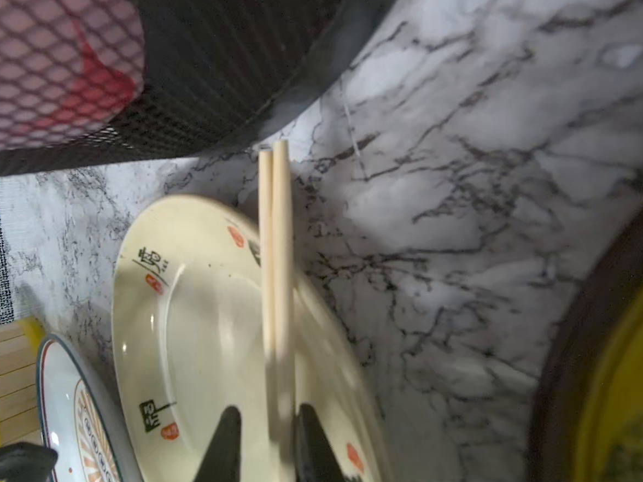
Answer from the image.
[request] Measure how far the cream plate near (188, 306) is from the gripper's fingertips.
[reply] Approx. 7.6 centimetres.
